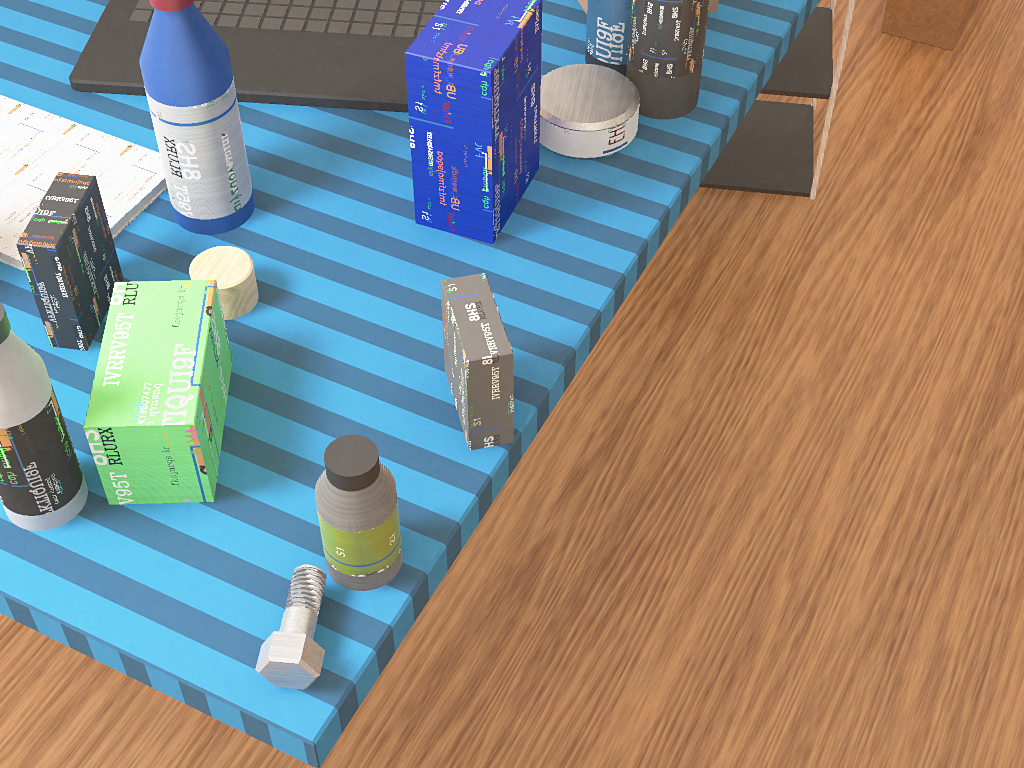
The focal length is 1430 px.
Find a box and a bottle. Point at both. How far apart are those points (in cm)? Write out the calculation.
Box: pixel (478, 361), depth ≈ 85.5 cm
Bottle: pixel (358, 515), depth ≈ 79.1 cm
Difference in the image plane ≈ 10.8 cm
Depth difference = 85.5 − 79.1 = 6.4 cm
Distance = √(difference in the image plane² + depth difference²) = √(10.8² + 6.4²) = 12.6 cm
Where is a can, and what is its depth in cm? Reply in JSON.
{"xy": [587, 111], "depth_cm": 109.8}
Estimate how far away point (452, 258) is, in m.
1.037
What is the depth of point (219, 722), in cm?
176.4
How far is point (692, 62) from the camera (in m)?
1.116
